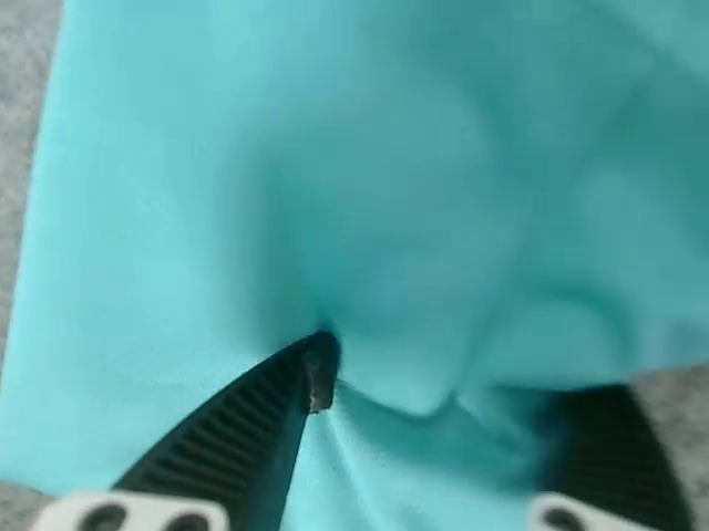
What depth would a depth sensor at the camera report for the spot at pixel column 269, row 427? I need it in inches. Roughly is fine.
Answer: 4 in
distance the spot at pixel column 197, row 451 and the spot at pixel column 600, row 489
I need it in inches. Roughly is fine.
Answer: 3 in
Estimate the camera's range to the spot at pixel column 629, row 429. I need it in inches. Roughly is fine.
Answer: 4 in
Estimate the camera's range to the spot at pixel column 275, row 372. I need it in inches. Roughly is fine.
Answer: 4 in
